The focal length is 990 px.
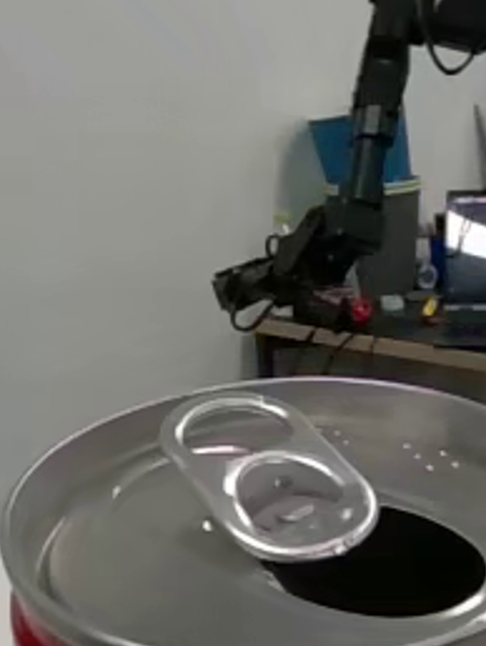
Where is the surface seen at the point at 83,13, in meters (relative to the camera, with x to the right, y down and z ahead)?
(-0.252, -0.492, 1.636)

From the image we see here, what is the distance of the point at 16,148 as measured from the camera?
1571 millimetres

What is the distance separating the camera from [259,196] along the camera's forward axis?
1978 mm

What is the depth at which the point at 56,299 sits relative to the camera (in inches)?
65.10

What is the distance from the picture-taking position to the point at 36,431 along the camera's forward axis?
1.657 m

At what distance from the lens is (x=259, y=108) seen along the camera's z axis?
195.2 cm

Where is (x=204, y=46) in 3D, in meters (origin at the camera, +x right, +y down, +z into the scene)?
(-0.068, -0.496, 1.832)

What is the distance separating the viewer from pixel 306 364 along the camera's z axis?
2.054 m

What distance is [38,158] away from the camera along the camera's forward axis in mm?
1603

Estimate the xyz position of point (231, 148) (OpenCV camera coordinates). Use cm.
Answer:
(-1.9, -32.6, 190.5)

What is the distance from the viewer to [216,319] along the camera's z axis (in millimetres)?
1927

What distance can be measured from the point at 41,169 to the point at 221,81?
435 mm

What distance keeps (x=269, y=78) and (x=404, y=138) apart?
0.948 ft

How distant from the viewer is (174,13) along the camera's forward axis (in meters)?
1.771
